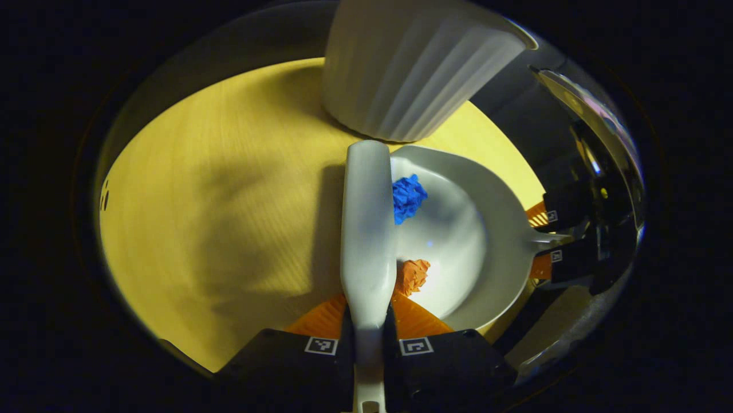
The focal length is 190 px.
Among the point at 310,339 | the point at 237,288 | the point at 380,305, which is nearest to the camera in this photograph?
the point at 310,339

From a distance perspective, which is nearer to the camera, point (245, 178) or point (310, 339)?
point (310, 339)

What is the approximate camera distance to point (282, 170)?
0.549ft

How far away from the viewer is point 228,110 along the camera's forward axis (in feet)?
0.54

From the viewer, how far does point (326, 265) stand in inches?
6.00

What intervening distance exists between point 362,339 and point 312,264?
0.09 metres

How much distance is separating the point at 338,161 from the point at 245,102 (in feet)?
0.60

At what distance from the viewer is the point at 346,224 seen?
11.3cm

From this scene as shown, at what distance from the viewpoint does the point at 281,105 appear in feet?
0.60

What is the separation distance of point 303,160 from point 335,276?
0.13 metres

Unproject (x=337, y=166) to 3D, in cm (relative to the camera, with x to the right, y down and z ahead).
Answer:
(-2.9, -5.0, 18.0)

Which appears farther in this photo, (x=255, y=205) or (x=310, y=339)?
(x=255, y=205)

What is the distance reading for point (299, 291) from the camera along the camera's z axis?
0.461 feet

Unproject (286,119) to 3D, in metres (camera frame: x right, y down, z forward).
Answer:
(-0.096, -0.123, 0.180)

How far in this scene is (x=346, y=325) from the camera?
0.09 meters

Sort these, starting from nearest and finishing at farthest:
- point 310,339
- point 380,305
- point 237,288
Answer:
1. point 310,339
2. point 380,305
3. point 237,288

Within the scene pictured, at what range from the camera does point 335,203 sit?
0.17 meters

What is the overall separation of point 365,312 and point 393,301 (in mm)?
27

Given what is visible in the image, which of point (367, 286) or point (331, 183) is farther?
point (331, 183)

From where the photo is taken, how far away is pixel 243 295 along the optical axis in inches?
4.93

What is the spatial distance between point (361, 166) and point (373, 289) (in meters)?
0.09

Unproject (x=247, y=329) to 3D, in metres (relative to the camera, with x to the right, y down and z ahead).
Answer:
(-0.117, 0.134, 0.114)

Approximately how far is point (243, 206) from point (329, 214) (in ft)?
0.28
